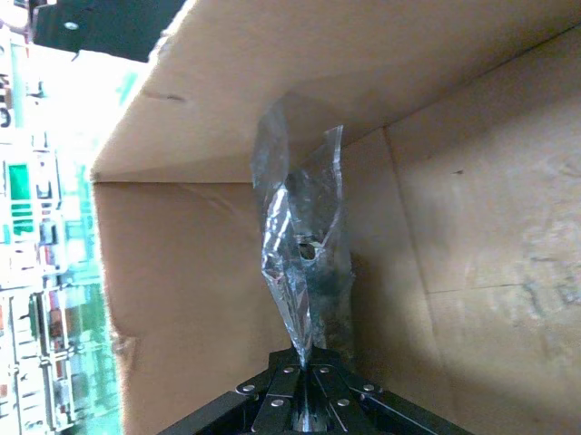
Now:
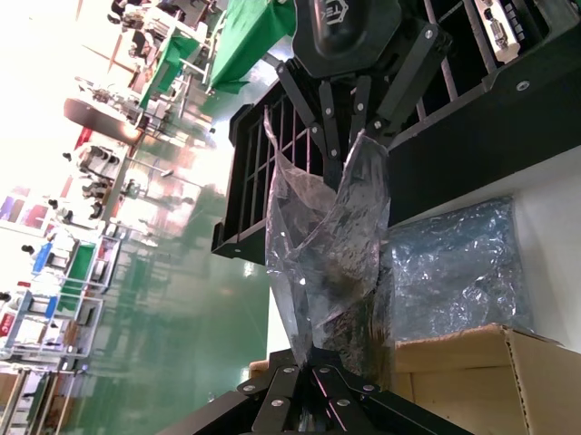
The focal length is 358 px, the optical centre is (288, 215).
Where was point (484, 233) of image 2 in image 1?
out of view
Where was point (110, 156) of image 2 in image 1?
out of view
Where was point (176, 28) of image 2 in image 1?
out of view
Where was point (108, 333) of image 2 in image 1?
[81, 244]
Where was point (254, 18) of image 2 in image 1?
out of view
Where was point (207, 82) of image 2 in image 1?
out of view
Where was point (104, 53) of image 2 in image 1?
out of view
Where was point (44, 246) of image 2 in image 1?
out of view
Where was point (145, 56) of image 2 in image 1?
out of view
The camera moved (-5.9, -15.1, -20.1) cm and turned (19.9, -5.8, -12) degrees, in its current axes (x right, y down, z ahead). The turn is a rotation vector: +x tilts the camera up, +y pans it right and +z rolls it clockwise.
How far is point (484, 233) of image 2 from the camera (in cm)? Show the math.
Match in image 1: out of view, so can't triangulate
Estimated depth ~ 42.0 cm
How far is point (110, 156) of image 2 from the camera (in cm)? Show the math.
Match in image 1: out of view, so can't triangulate
Estimated depth ~ 440.0 cm
